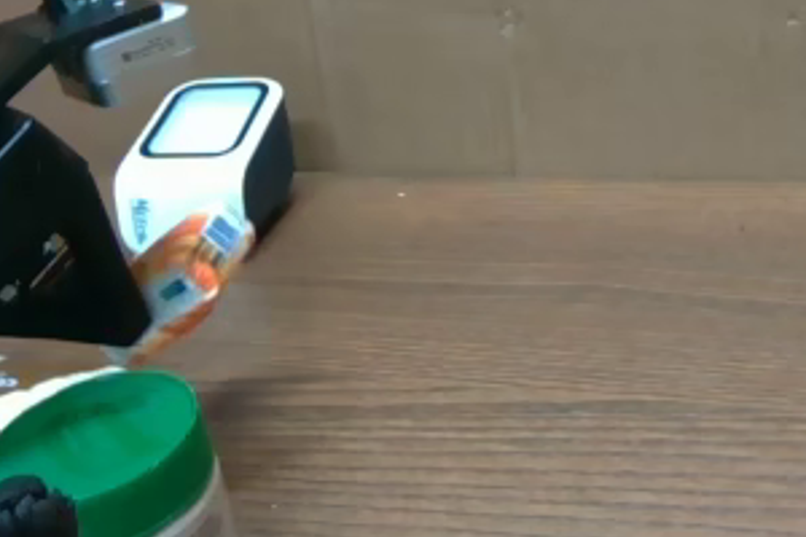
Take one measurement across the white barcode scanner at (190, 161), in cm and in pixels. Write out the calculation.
Actual size ≈ 11.4 cm
Edge pixels: (115, 174), (290, 146)
Size in pixels = √((290 − 115)² + (174 − 146)²) = 177 px
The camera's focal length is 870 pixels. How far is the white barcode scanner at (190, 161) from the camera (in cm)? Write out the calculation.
Distance from the camera = focal length × actual size / size in pixels = 870 × 11.4 / 177 = 56.0 cm
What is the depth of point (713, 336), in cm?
44.8
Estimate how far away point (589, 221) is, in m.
0.579
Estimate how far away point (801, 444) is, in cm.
37.2
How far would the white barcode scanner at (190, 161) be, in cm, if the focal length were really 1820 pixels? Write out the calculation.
Distance from the camera = focal length × actual size / size in pixels = 1820 × 11.4 / 177 = 117.2 cm
